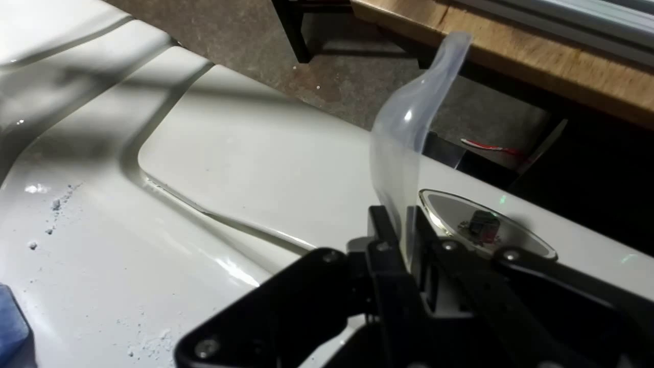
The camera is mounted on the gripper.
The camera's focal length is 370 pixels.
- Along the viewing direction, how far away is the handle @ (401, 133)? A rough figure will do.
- ~171 mm
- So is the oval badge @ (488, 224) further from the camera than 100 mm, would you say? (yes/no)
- Yes
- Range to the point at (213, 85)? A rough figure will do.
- ~343 mm
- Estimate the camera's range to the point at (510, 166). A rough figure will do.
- ~1072 mm
